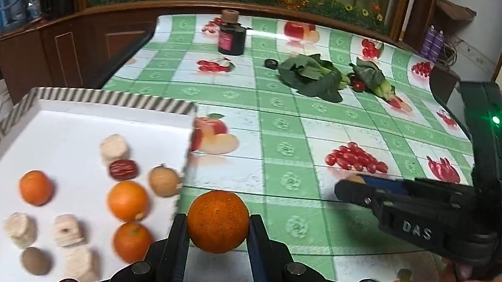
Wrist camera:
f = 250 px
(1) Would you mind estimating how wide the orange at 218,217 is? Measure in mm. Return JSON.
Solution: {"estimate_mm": 28}
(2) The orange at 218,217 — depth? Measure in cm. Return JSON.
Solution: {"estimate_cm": 10.8}
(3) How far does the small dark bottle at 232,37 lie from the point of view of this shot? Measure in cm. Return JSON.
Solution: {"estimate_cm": 44.2}
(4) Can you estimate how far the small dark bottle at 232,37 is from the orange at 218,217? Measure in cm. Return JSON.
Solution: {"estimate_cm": 43.1}
